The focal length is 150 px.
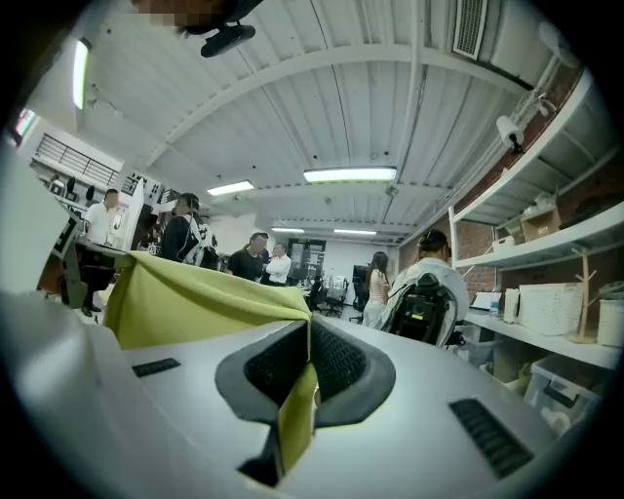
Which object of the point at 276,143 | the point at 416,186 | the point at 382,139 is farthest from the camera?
the point at 416,186

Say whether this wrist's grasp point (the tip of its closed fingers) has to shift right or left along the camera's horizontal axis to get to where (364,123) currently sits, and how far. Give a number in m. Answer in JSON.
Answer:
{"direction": "right", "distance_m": 0.590}

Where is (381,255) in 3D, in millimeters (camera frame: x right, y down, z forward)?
(935, 130, 1863)

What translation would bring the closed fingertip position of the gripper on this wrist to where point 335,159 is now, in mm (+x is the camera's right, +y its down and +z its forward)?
(359, -1329, 1860)

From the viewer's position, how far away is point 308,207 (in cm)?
375.8

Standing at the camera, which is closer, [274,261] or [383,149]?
[383,149]

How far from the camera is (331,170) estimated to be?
1.723m

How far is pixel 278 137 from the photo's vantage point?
1692 mm

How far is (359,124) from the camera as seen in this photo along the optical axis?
133.5 cm

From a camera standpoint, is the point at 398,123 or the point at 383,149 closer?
the point at 398,123

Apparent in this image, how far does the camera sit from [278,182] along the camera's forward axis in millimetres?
2782

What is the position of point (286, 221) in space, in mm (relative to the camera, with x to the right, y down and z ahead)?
(-857, -817, 4829)

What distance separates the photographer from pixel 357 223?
4213mm

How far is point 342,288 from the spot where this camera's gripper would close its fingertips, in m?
4.140

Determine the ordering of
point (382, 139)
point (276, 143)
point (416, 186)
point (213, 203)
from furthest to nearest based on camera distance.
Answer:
point (213, 203) → point (416, 186) → point (276, 143) → point (382, 139)

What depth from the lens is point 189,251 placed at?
86.5cm

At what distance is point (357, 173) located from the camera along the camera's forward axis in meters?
1.683

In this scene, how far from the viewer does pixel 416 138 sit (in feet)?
4.250

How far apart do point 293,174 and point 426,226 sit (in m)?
2.961

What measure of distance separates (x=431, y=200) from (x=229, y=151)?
3.734m

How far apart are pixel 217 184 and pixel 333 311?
4485 millimetres

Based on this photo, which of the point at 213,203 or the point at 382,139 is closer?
the point at 382,139

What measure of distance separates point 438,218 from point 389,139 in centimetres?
186.2

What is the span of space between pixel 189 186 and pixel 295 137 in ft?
10.935

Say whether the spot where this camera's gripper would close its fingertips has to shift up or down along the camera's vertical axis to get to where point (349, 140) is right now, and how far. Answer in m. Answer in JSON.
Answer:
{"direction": "up", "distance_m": 1.383}

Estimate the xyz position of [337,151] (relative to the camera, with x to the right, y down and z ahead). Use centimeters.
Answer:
(35.7, -130.4, 181.1)

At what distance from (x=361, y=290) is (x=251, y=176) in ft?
11.497
